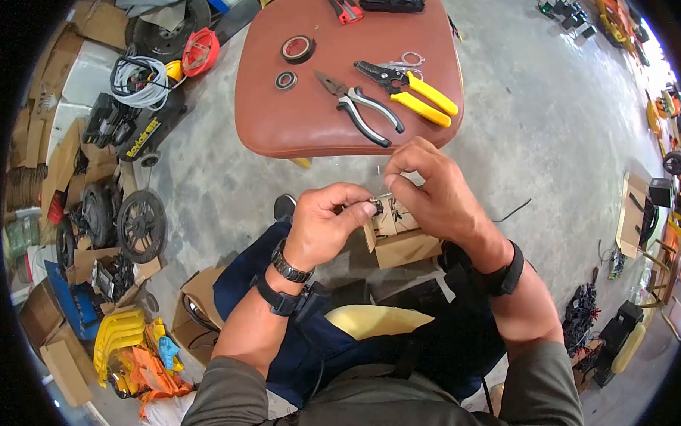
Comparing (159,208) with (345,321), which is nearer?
(345,321)

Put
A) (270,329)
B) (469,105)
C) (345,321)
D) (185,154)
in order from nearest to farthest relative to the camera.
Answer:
(270,329)
(345,321)
(469,105)
(185,154)

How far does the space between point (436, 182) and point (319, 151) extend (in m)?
0.19

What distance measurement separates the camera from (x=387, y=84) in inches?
11.35

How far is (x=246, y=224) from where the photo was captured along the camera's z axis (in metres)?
0.86

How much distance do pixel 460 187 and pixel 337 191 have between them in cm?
13.3

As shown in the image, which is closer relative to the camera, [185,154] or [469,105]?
[469,105]

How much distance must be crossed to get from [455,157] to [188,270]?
4.317 feet

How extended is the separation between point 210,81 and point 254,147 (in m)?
0.87

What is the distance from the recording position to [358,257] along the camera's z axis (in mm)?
830

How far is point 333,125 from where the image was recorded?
316 mm

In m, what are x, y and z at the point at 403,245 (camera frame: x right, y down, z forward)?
(0.179, 0.093, 0.630)

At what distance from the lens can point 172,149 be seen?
2.985ft

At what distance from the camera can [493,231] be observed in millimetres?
213

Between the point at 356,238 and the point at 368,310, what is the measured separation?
1.074ft

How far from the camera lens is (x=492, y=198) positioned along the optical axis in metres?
0.69

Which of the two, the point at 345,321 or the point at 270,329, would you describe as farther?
the point at 345,321

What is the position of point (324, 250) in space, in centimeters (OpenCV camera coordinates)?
(-1.8, 4.2, 25.7)

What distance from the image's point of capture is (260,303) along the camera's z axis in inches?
10.99

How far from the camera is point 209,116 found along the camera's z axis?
2.824 ft

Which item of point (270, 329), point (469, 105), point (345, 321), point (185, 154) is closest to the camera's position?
point (270, 329)

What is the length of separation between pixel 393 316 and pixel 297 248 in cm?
38.6

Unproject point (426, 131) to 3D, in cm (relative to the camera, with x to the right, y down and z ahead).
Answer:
(12.1, -11.6, 29.6)
